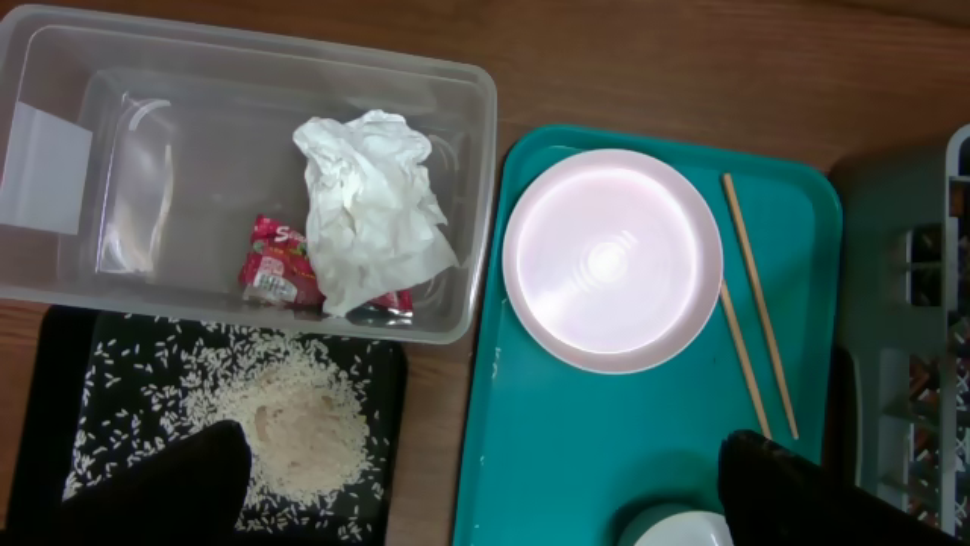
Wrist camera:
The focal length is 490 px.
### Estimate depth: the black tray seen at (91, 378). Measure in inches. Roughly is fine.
It's roughly 15 inches from the lens.

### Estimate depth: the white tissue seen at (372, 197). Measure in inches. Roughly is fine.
It's roughly 15 inches from the lens.

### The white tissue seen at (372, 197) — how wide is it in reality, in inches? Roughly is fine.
Best guess: 4 inches.

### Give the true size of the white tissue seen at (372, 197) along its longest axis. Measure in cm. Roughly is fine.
Looks like 14 centimetres.

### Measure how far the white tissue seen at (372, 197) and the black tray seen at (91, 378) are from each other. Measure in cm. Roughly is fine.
Roughly 27 centimetres in a straight line.

